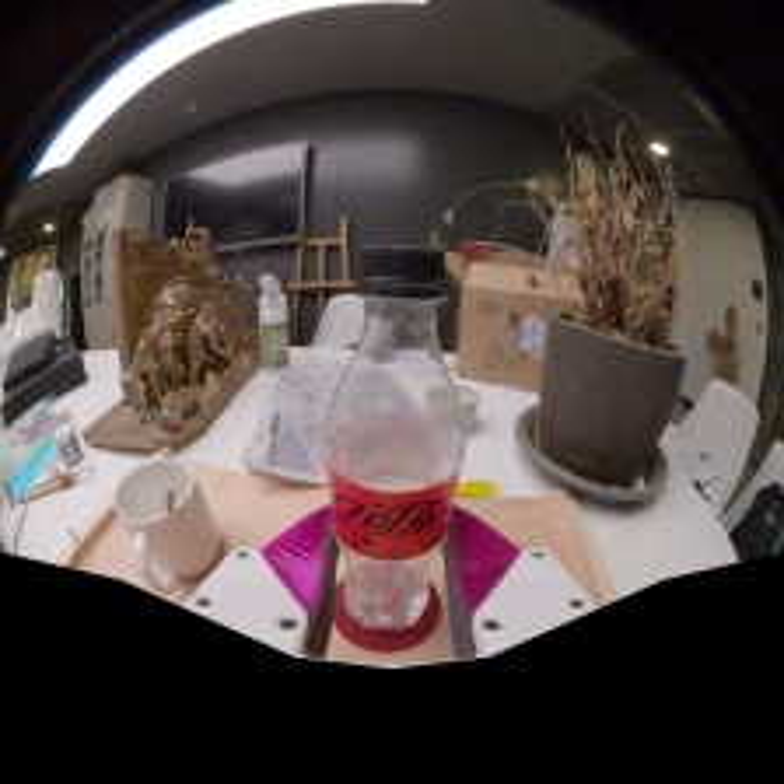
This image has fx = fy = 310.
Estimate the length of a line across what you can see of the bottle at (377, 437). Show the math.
Actual size: about 4.6 cm
Opposite edges: (327, 437), (463, 437)
Size in the image = 463 - 327 = 136 px
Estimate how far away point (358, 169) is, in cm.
188.4
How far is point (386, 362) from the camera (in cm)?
9.4
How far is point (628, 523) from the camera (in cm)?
26.0
